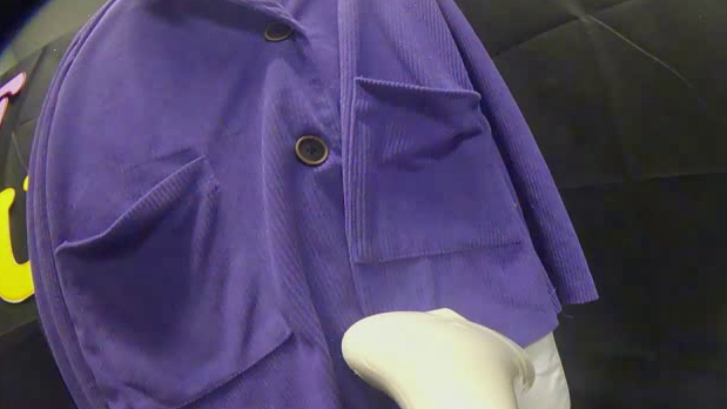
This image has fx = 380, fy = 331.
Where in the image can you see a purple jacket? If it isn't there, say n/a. (x=284, y=206)
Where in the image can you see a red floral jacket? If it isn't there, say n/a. n/a
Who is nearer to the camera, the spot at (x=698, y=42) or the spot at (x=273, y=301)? spot at (x=273, y=301)
